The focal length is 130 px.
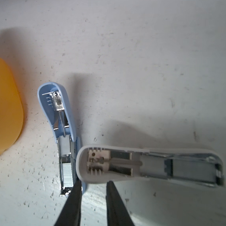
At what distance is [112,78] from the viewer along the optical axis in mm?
148

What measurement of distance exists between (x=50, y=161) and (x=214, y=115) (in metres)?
0.17

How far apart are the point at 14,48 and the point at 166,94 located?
0.23 metres

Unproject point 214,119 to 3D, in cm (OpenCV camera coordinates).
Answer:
(8.2, 0.5, 12.3)

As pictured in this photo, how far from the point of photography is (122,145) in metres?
0.14

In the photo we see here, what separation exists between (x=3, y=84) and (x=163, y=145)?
7.30 inches

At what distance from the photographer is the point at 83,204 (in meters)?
0.14

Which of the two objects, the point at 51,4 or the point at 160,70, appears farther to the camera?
the point at 51,4

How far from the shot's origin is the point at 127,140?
0.14m

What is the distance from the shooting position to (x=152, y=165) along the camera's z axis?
0.374 feet

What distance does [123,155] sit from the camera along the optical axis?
4.61 inches

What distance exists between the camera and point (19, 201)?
0.15 meters

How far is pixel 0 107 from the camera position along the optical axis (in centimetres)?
12.6

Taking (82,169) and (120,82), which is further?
(120,82)

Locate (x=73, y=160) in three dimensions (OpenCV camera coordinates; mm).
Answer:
(-39, 45, 130)

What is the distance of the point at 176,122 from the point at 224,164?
4.4 cm

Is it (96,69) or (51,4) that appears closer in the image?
(96,69)

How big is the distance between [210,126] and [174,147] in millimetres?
32

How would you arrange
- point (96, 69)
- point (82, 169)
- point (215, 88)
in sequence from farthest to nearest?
point (96, 69), point (215, 88), point (82, 169)

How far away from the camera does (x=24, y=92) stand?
0.17 m

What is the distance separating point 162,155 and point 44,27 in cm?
21.6

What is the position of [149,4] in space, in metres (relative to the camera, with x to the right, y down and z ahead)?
(0.038, -0.110, 0.151)

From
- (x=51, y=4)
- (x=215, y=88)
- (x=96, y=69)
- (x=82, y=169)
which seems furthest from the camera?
(x=51, y=4)
